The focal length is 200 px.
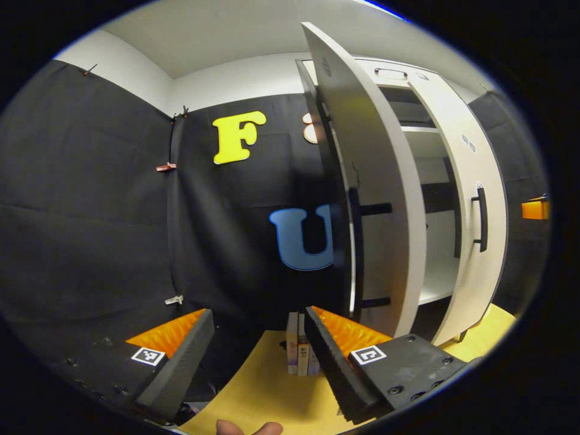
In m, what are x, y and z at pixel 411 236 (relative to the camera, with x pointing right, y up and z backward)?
(0.093, -0.016, -0.126)

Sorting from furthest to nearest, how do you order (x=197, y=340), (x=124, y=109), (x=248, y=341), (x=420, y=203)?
1. (x=248, y=341)
2. (x=124, y=109)
3. (x=420, y=203)
4. (x=197, y=340)

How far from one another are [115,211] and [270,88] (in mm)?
1104

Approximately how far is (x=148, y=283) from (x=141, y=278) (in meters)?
0.044

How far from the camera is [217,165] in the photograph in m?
0.874

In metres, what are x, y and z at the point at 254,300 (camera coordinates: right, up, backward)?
(-0.163, -0.464, -0.855)

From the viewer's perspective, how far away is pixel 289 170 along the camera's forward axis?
890 millimetres

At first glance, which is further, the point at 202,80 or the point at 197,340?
the point at 202,80

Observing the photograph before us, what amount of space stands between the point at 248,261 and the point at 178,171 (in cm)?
62.6

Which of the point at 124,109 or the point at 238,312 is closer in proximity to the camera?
the point at 124,109

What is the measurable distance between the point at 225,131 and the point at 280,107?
34.1 cm

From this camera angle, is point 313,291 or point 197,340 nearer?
point 197,340

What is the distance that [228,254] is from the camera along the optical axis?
2.792 feet

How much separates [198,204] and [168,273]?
1.303 ft

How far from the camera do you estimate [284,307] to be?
0.873m

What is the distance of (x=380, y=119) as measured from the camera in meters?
0.130

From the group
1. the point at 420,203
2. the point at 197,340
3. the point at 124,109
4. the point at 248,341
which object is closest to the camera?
the point at 197,340

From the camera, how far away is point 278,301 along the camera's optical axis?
2.858ft

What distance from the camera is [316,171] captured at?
0.882 m

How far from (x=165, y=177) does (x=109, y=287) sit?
2.103 ft

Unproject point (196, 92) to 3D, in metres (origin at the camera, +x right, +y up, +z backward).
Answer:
(-0.593, 0.998, -0.945)

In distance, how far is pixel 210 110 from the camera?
0.897 metres

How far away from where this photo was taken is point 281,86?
0.924 metres
